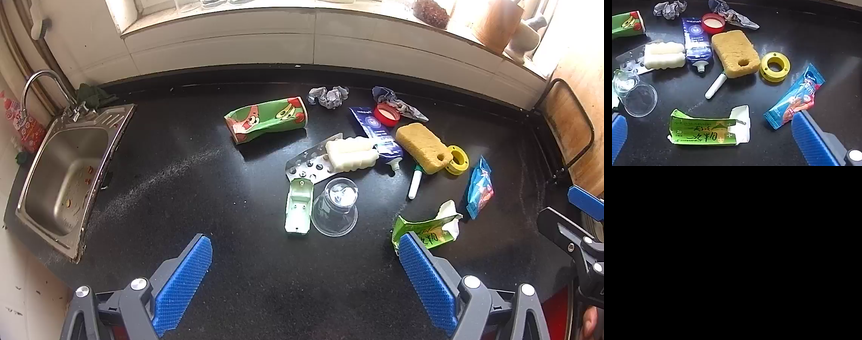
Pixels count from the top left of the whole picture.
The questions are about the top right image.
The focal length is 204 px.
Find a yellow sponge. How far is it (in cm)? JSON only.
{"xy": [735, 53], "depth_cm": 35.2}
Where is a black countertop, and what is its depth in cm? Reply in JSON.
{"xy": [824, 73], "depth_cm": 35.2}
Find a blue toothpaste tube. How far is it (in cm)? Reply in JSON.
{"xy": [697, 44], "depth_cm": 39.1}
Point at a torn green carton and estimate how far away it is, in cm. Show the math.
Pixel: (709, 130)
Opposite edges: (668, 129), (750, 124)
Span in pixels = √((750 - 668)² + (129 - 124)²) = 82 px
Physical span ≈ 12.8 cm
Distance from the camera = focal length · physical span / span in pixels = 204 · 12.8 / 82 = 31.8 cm
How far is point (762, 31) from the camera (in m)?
0.421
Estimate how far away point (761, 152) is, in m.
0.285
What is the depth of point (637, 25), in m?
0.414
